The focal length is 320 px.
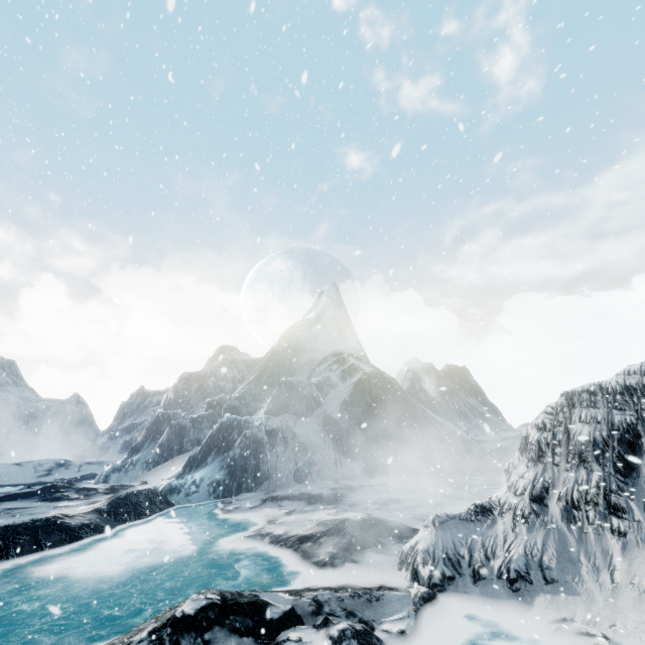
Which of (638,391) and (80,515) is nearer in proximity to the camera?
(638,391)

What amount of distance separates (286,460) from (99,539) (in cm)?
1509

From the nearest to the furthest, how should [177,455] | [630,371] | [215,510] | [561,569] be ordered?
[561,569], [630,371], [215,510], [177,455]

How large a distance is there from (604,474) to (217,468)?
23.6 metres

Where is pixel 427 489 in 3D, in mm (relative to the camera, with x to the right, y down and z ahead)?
(6557, 10384, 20078)

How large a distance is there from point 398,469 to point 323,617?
2304cm

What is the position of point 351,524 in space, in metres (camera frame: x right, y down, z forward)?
(1.01, 7.10, 11.34)

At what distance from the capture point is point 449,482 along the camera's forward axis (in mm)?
22141

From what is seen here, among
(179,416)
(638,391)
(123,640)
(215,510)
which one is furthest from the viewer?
(179,416)

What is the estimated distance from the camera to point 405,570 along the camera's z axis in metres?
8.48

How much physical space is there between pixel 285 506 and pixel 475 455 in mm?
22998

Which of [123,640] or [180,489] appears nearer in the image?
[123,640]

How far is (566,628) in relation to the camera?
19.5 ft

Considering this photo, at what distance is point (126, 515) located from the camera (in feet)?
54.9

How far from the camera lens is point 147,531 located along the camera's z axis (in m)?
15.7

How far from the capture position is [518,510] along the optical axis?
8.79 metres

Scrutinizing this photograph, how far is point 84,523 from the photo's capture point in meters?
14.5

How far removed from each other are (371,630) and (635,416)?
8.59m

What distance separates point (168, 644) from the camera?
4922mm

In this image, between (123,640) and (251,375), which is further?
(251,375)

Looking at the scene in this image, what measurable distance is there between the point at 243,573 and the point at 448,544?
6172 mm

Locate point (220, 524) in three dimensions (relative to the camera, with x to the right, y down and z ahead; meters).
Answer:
(-4.99, 9.85, 15.72)

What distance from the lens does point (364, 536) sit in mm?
10672
